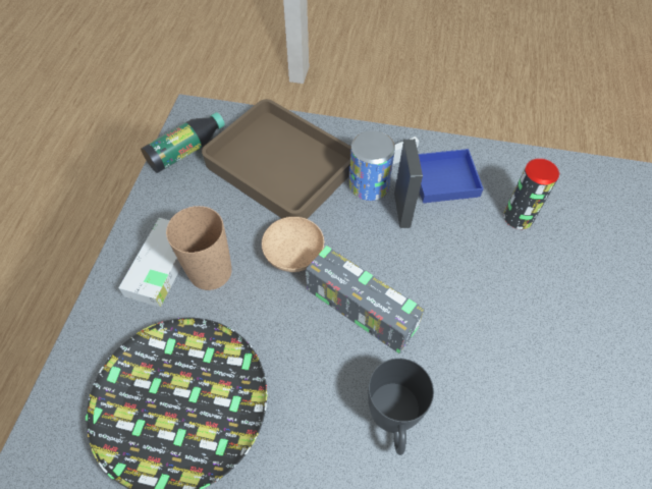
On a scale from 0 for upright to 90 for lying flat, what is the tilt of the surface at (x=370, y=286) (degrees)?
around 90 degrees
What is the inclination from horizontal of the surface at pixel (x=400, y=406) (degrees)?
around 0 degrees
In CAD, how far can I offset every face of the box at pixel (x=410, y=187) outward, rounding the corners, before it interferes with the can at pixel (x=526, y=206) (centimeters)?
around 16.7 cm
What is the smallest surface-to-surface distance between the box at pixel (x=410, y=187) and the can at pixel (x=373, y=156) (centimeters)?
around 1.1 cm
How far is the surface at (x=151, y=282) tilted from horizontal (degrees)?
around 0 degrees
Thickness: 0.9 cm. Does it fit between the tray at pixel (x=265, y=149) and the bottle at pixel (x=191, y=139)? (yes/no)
yes
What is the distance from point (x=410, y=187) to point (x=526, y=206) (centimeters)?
around 20.3 cm
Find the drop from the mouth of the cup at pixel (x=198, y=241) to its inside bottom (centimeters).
around 12.4 cm
